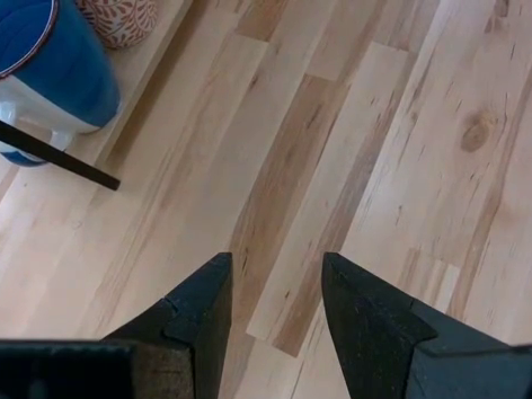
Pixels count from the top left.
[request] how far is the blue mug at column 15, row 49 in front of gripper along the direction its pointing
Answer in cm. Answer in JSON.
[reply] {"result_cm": 17.4}
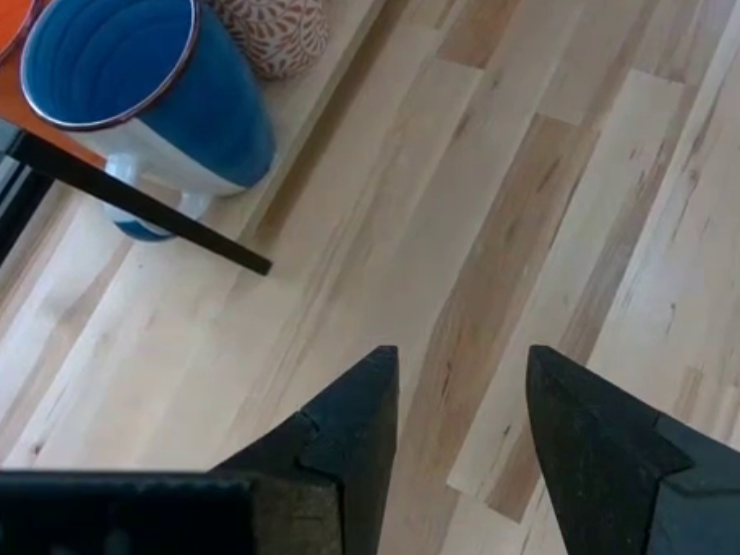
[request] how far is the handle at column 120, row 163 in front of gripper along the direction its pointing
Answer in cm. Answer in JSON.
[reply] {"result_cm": 14.0}
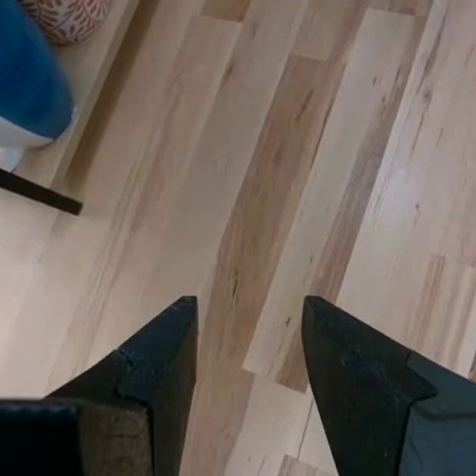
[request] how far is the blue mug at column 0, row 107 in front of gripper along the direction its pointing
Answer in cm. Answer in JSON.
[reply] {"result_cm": 14.6}
